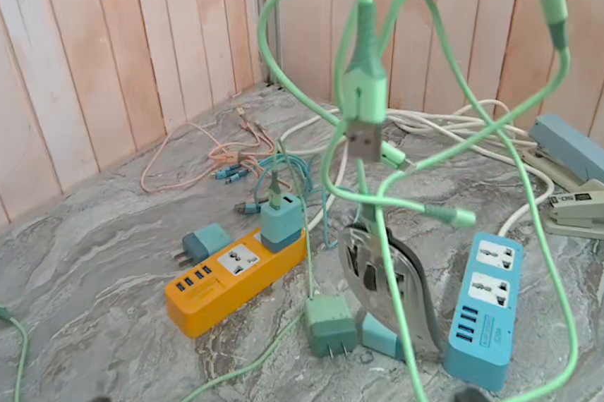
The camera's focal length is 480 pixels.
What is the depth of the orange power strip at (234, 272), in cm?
45.4
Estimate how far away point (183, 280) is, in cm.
46.5
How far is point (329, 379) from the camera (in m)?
0.40
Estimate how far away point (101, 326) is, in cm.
45.8
